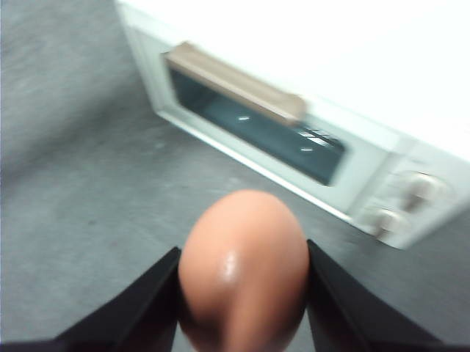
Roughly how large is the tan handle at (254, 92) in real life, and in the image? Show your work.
Actual span ≈ 13.7 cm
Edge pixels: (170, 52), (303, 116)
Span in pixels = √((303 - 170)² + (116 - 52)²) = 148 px
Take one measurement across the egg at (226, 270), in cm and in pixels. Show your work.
Actual span ≈ 3.8 cm
Edge pixels: (178, 270), (308, 270)
Span in pixels = 308 - 178 = 130 px
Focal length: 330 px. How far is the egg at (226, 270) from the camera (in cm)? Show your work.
Distance from the camera = focal length × actual span / span in pixels = 330 × 3.8 / 130 = 9.6 cm
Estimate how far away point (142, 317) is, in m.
0.079
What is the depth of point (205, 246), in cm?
9.5
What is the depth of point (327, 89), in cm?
26.2
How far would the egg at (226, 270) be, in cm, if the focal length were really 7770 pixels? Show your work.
Distance from the camera = focal length × actual span / span in pixels = 7770 × 3.8 / 130 = 227.1 cm
